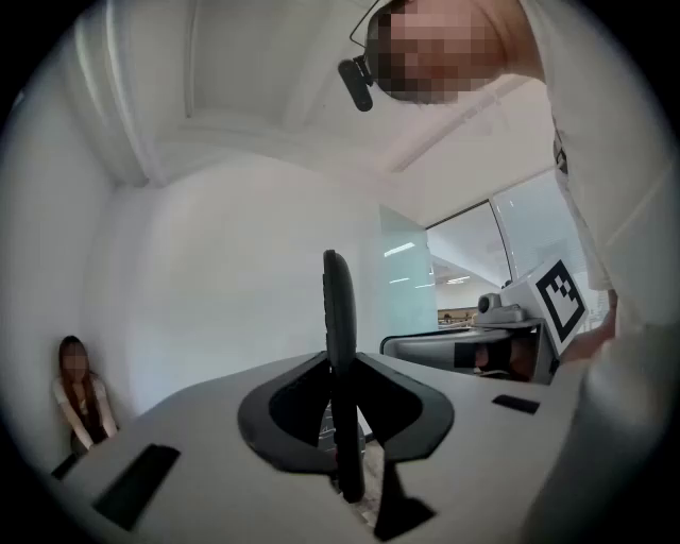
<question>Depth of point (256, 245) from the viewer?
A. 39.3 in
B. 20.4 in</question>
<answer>A.</answer>
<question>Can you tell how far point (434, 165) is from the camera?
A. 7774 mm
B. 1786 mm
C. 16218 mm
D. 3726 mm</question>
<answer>B.</answer>
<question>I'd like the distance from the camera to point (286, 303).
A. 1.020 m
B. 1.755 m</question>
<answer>A.</answer>
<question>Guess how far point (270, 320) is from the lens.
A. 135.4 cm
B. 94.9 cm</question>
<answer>B.</answer>
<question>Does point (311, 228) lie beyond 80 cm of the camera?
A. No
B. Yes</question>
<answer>B.</answer>
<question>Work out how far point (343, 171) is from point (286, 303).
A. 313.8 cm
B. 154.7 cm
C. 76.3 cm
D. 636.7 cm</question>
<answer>B.</answer>
